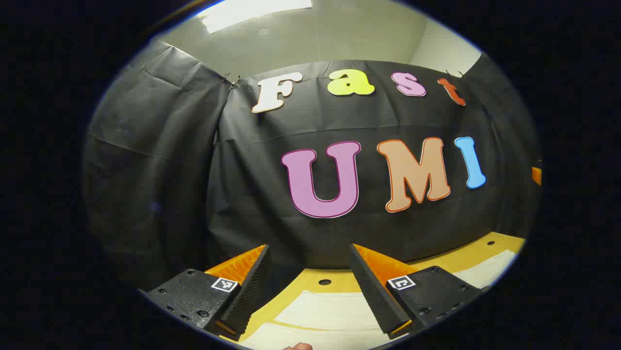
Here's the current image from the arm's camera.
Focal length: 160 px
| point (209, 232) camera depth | 57.9 cm. |
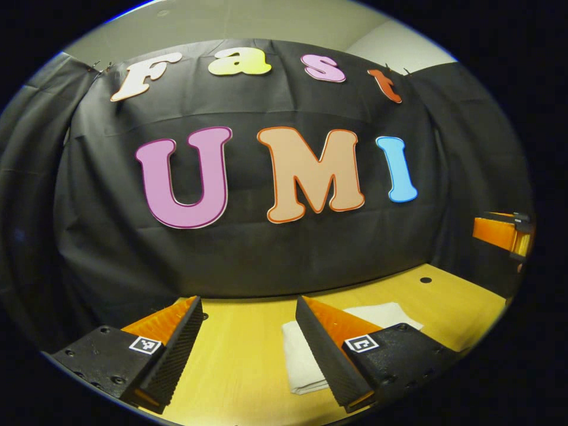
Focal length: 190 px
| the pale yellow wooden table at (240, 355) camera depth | 31.0 cm. |
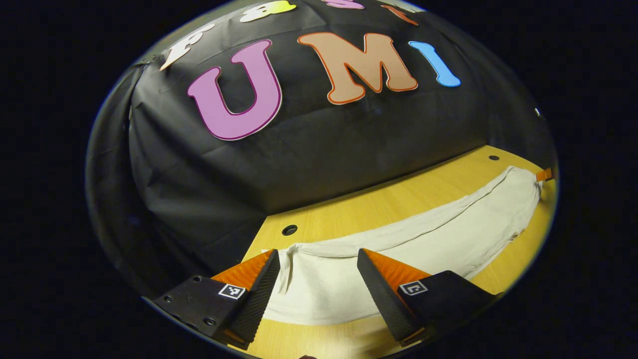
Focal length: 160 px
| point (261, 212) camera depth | 56.4 cm. |
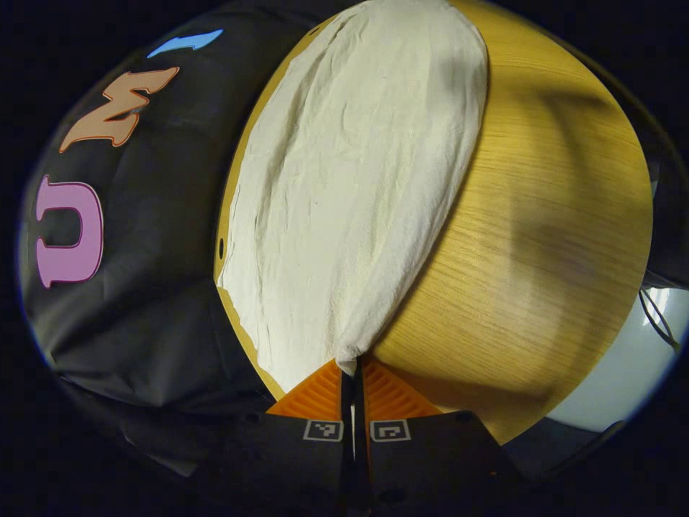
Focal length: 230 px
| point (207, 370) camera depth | 52.2 cm. |
